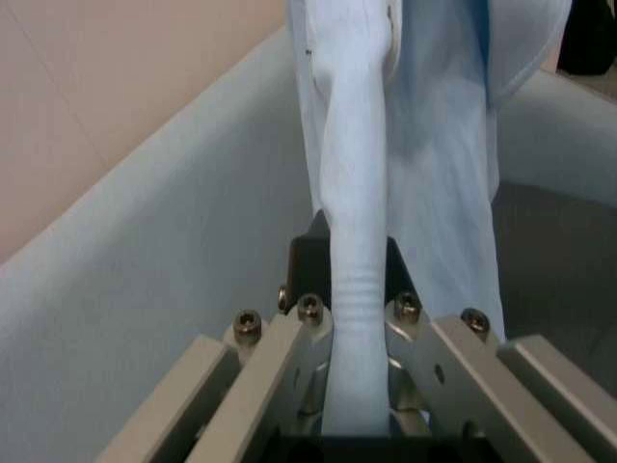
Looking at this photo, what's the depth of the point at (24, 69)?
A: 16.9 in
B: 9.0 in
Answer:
A: 16.9 in
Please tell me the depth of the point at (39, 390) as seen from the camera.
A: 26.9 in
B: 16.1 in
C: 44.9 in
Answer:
B: 16.1 in
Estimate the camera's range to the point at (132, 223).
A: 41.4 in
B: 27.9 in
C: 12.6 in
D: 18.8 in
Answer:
D: 18.8 in
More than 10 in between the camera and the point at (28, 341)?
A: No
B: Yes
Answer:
B: Yes
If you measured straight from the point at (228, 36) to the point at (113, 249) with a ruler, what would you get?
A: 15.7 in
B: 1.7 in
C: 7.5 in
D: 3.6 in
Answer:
A: 15.7 in
